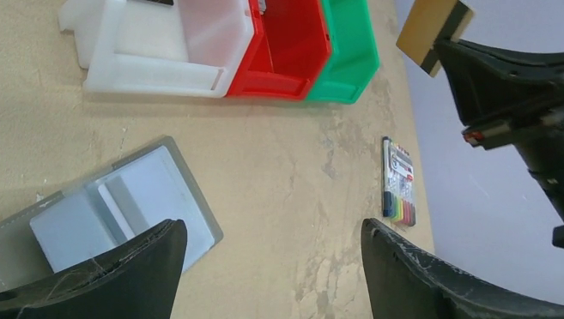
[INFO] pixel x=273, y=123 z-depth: 42.6 centimeters
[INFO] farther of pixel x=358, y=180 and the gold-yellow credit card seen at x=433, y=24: pixel x=358, y=180
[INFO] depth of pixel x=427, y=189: 77.3 centimeters
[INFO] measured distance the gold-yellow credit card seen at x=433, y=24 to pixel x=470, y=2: 51.4 centimeters
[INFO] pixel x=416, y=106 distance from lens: 79.5 centimeters
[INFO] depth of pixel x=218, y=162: 35.5 centimeters
